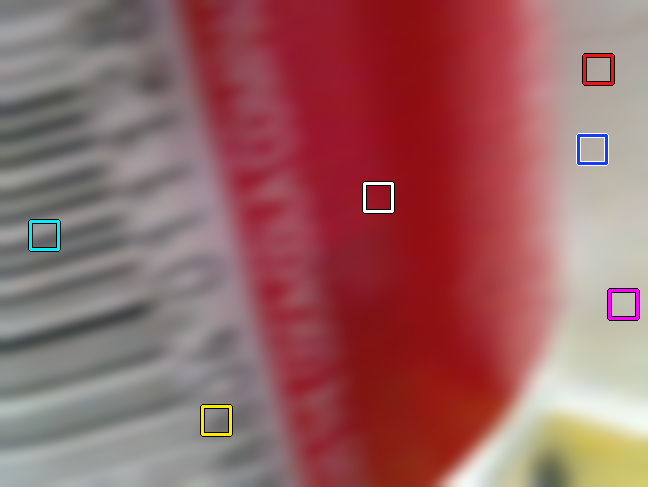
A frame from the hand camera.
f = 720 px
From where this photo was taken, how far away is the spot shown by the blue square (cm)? 8.8 cm
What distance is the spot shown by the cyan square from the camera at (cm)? 4.4 cm
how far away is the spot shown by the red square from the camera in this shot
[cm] 8.2 cm
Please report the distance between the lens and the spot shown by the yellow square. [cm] 5.3 cm
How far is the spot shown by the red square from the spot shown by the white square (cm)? 4.2 cm
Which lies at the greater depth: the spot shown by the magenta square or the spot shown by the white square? the spot shown by the magenta square
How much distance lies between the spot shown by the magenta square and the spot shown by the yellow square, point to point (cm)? 6.6 cm
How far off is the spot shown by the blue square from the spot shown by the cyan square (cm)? 6.7 cm
